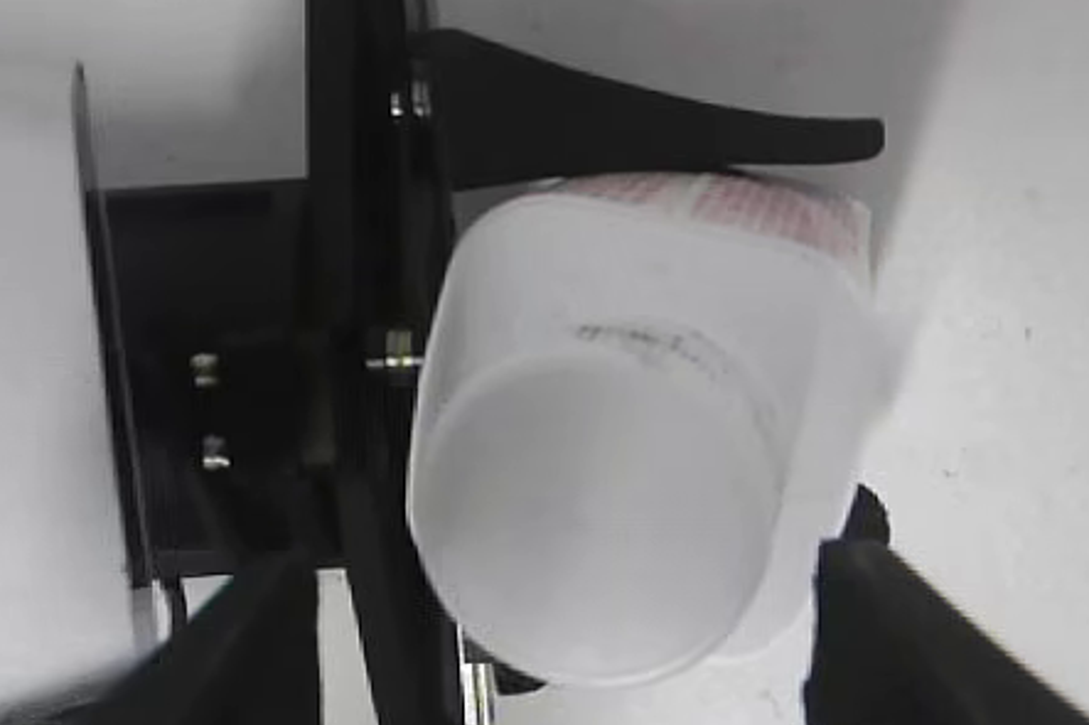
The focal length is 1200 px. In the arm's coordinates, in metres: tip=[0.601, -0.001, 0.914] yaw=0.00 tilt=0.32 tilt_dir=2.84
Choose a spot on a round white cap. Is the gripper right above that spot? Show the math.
Round white cap: at (588, 514)
Going straight down, the gripper lands at: (585, 601)
Gap right in the image ≈ 0.000 m
Gap up in the image ≈ 0.010 m
Image right, in the arm's axes = (cos(yaw), sin(yaw)) = (cos(0.00), sin(0.00)) = (1.000, 0.000)
Image up, in the arm's axes = (-sin(yaw), cos(yaw)) = (0.000, 1.000)
Move = gap right * image right + gap up * image up = 0.000 * (1.000, 0.000) + 0.010 * (0.000, 1.000) = (0.000, 0.010) m
Target = tip + move = (0.601, -0.001) + (0.000, 0.010) = (0.601, 0.009) m
Distance to move = sqrt(0.000^2 + 0.010^2) = 0.010 m
Lined up (within 0.02 m)? 0.010 < 0.02, so yes
